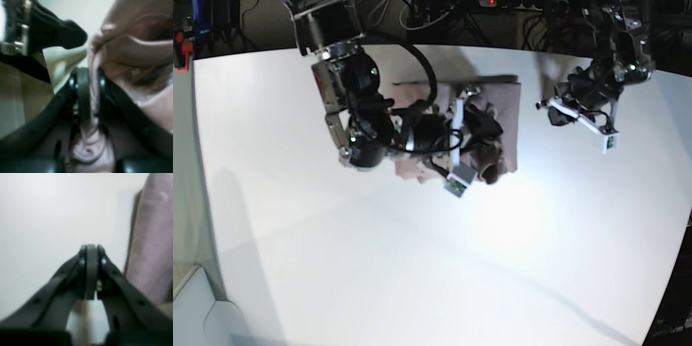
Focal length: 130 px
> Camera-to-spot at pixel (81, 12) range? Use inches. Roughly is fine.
10 inches
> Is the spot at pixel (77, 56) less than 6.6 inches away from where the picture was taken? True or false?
False
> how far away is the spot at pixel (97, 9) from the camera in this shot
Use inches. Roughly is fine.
9 inches
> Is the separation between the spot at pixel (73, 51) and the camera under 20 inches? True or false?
True
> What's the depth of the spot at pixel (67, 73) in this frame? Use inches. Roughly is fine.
10 inches
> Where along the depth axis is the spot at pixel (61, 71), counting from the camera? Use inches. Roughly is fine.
10 inches
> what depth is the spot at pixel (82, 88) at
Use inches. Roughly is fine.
4 inches
